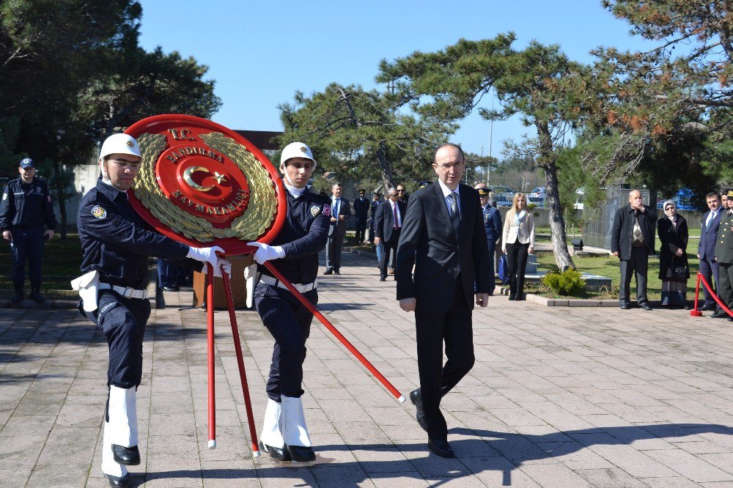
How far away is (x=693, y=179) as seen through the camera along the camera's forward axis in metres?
17.4

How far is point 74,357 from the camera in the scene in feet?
25.8

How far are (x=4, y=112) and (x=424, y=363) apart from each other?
13.9 m

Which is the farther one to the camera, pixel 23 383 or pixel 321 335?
pixel 321 335

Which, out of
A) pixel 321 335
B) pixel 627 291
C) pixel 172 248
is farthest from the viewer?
pixel 627 291

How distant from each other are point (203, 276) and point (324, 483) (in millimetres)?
6845

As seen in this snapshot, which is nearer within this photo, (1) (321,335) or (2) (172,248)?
(2) (172,248)

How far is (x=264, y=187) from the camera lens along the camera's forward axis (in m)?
5.16

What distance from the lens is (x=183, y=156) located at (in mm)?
4957

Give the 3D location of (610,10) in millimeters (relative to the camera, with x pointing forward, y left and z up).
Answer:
(13852, -4166, 3990)

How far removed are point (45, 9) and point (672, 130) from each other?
10.9m

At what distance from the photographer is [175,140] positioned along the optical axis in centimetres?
499

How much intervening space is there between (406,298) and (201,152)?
1.57 meters

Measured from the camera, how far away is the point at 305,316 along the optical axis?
5.07 metres

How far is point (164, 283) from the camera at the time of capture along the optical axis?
1299 cm

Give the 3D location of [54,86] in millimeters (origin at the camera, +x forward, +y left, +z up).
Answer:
(15031, 5785, 2930)

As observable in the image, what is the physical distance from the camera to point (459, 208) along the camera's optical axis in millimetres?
5195

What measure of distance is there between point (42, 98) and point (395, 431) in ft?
43.7

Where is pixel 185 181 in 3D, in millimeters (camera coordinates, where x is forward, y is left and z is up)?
(4859, 1088, 376)

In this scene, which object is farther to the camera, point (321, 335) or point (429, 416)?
point (321, 335)

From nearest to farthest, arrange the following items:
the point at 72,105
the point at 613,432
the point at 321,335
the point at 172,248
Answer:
the point at 172,248 < the point at 613,432 < the point at 321,335 < the point at 72,105

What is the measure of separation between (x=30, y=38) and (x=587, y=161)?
11256 mm

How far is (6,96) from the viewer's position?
1525cm
